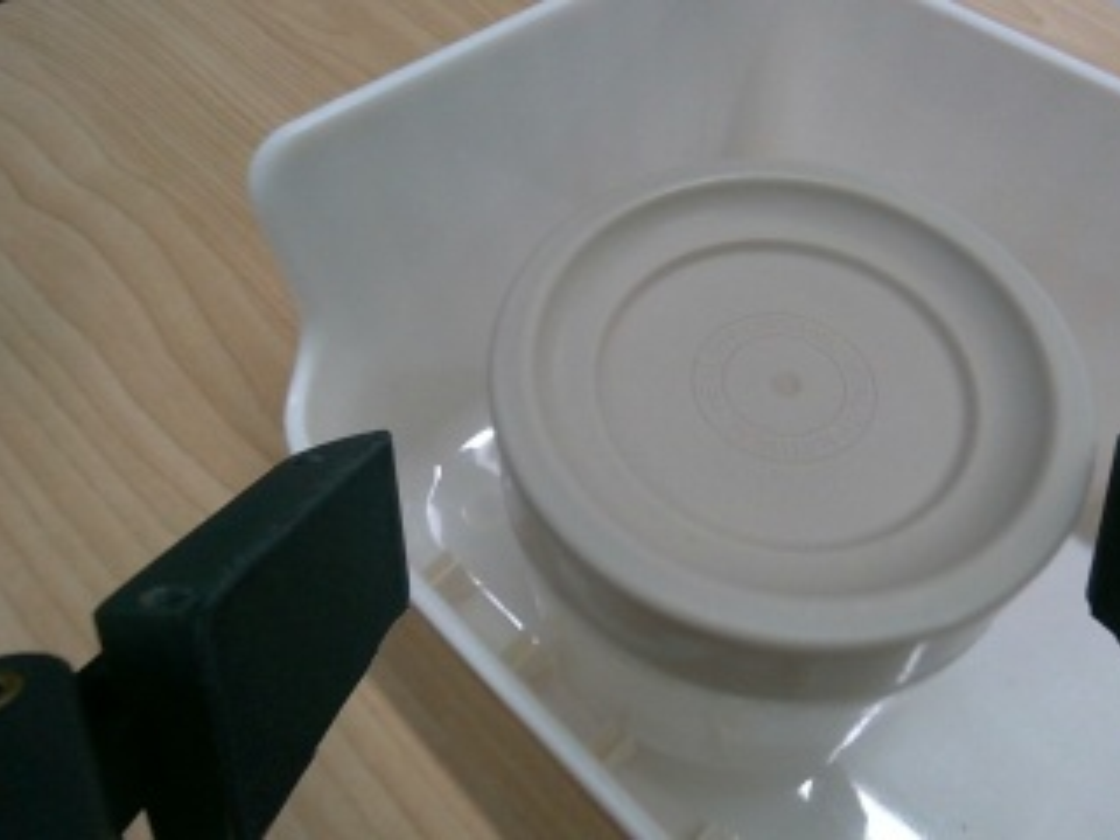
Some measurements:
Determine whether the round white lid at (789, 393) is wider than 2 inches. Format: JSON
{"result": true}
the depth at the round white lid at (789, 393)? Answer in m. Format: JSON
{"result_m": 0.105}
